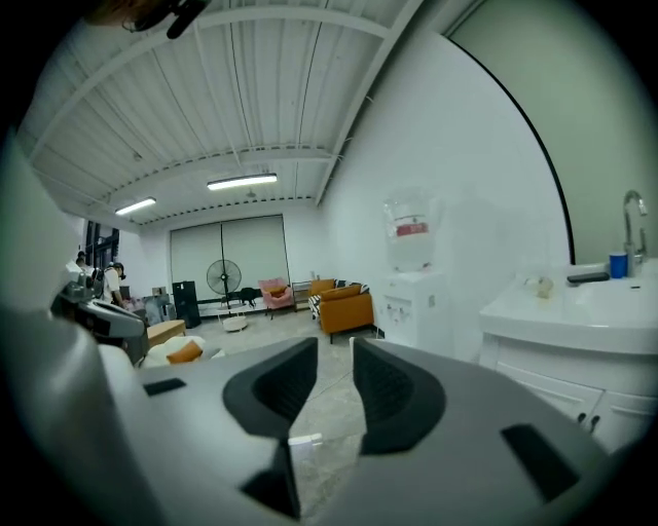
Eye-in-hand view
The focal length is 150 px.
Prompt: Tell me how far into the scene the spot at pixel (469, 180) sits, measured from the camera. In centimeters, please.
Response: I'd estimate 63.7 centimeters.

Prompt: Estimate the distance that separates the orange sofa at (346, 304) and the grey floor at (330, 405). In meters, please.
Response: Around 1.149 meters, point to point.

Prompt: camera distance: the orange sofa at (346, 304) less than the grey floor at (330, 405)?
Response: no

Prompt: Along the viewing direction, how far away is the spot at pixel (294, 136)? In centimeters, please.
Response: Its depth is about 193.0 centimeters.

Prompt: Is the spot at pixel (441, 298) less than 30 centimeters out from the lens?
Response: no

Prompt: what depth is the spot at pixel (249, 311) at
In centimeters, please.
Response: It's about 356.8 centimeters away.

